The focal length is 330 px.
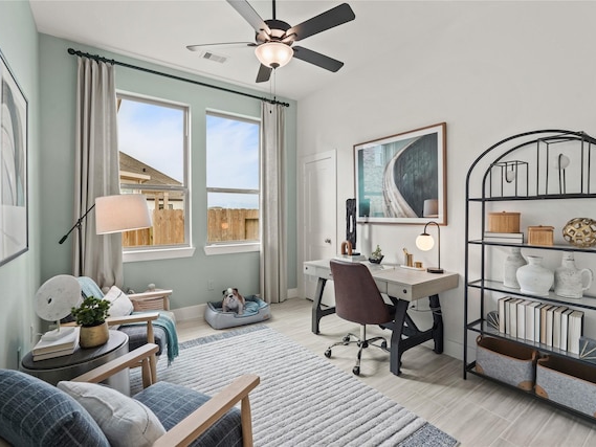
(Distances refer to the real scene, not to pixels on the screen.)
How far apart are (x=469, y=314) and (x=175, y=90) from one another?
12.4 ft

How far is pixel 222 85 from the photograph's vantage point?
410 cm

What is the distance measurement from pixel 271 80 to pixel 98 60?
1811mm

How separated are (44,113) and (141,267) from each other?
5.61ft

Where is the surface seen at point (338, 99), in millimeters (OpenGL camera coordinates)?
(506, 1515, -4012)

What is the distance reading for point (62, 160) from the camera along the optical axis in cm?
319

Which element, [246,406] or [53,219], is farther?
[53,219]

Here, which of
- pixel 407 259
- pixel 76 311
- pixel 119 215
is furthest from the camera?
pixel 407 259

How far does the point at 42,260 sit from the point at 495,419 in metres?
3.82

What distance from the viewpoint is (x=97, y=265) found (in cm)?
327

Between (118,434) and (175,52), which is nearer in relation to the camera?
(118,434)

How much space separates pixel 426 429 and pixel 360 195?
241cm

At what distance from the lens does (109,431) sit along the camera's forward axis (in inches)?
41.1

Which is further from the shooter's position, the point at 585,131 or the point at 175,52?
the point at 175,52

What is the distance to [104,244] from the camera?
3.27 m

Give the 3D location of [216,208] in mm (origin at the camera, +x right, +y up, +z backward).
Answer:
(-1026, 186, -4176)

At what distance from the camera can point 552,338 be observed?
203 cm

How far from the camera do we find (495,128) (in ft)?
8.28

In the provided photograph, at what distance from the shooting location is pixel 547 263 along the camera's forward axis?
227cm

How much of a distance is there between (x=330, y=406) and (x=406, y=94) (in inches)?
111

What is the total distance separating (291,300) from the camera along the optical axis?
15.1 ft

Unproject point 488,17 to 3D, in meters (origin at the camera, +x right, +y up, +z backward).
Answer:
(1.50, 1.62, -2.55)

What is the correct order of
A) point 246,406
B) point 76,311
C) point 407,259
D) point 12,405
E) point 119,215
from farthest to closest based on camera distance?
1. point 407,259
2. point 119,215
3. point 76,311
4. point 246,406
5. point 12,405
